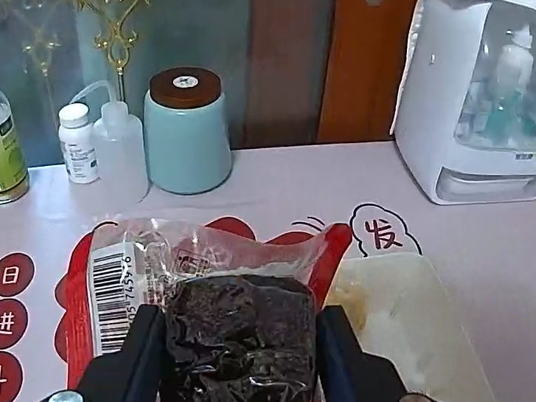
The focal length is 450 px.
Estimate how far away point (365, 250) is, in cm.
51.7
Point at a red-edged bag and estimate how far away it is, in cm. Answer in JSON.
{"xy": [164, 257], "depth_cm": 13.5}
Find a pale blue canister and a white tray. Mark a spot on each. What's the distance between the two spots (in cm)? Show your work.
Pale blue canister: pixel (187, 132), depth ≈ 51.9 cm
White tray: pixel (429, 338), depth ≈ 37.9 cm
Difference in the image plane ≈ 31.2 cm
Depth difference = 51.9 - 37.9 = 14.0 cm
Total distance = √(difference in the image plane² + depth difference²) = √(31.2² + 14.0²) = 34.2 cm
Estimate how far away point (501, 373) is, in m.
0.388
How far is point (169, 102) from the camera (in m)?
0.507
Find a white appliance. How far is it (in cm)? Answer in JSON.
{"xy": [495, 95], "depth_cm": 47.9}
